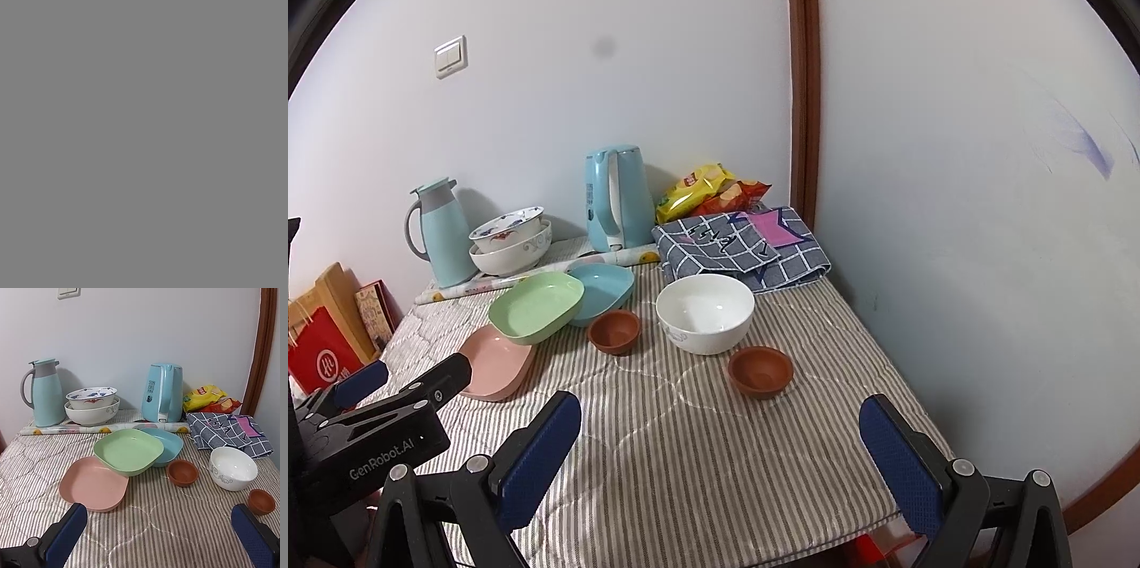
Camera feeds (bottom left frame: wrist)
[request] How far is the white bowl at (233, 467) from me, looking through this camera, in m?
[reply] Approximately 0.379m.
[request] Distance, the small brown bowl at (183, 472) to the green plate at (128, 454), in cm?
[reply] Approximately 13.5cm.
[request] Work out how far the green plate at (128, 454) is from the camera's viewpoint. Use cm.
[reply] Approximately 40.2cm.
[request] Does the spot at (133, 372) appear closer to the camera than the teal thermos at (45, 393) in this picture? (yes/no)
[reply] No.
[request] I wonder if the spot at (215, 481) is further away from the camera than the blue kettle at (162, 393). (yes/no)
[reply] No.
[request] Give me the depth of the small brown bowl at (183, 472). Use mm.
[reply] Approximately 384mm.
